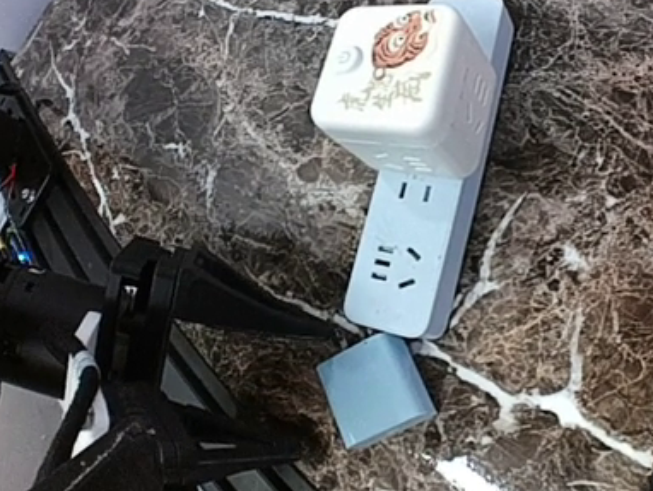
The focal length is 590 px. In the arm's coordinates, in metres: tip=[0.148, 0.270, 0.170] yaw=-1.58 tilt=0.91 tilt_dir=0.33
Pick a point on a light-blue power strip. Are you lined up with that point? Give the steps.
Light-blue power strip: pixel (412, 250)
Spot straight below the gripper: (560, 420)
Error right in the picture ~ -0.057 m
Error up in the picture ~ 0.077 m
Picture right, in the arm's axes = (cos(yaw), sin(yaw)) = (cos(-1.58), sin(-1.58)) = (-0.009, -1.000)
Picture up, in the arm's axes = (-sin(yaw), cos(yaw)) = (1.000, -0.009)
Move = error right * picture right + error up * picture up = -0.057 * (-0.009, -1.000) + 0.077 * (1.000, -0.009) = (0.078, 0.056) m
Target = tip + move = (0.148, 0.270) + (0.078, 0.056) = (0.226, 0.326) m
Length of the move = sqrt(0.078**2 + 0.056**2) = 0.096 m
Lined up (within 0.02 m)? 0.096 >= 0.02, so no
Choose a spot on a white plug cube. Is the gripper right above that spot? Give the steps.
White plug cube: pixel (405, 98)
Spot straight below the gripper: (560, 420)
Error right in the picture ~ -0.033 m
Error up in the picture ~ 0.118 m
Picture right, in the arm's axes = (cos(yaw), sin(yaw)) = (cos(-1.58), sin(-1.58)) = (-0.009, -1.000)
Picture up, in the arm's axes = (-sin(yaw), cos(yaw)) = (1.000, -0.009)
Move = error right * picture right + error up * picture up = -0.033 * (-0.009, -1.000) + 0.118 * (1.000, -0.009) = (0.118, 0.032) m
Target = tip + move = (0.148, 0.270) + (0.118, 0.032) = (0.266, 0.302) m
Length of the move = sqrt(0.118**2 + 0.032**2) = 0.122 m
Lined up (within 0.02 m)? 0.122 >= 0.02, so no
